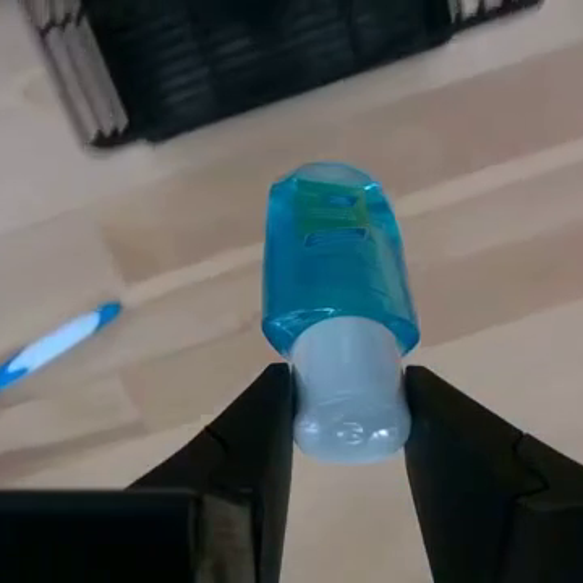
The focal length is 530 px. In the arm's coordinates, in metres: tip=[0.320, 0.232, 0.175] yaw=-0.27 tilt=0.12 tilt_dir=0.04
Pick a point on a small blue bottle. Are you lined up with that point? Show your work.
Small blue bottle: pixel (337, 266)
Going straight down, the gripper lands at: (344, 388)
Offset right in the image ≈ 0.001 m
Offset up in the image ≈ 0.021 m
Image right, in the arm's axes = (cos(yaw), sin(yaw)) = (cos(-0.27), sin(-0.27)) = (0.964, -0.267)
Image up, in the arm's axes = (-sin(yaw), cos(yaw)) = (0.267, 0.964)
Move = offset right × image right + offset up × image up = 0.001 × (0.964, -0.267) + 0.021 × (0.267, 0.964) = (0.007, 0.020) m
Target = tip + move = (0.320, 0.232) + (0.007, 0.020) = (0.327, 0.252) m
Distance to move = √(0.007² + 0.020²) = 0.021 m
Lined up (within 0.02 m)? 0.021 ≥ 0.02, so no
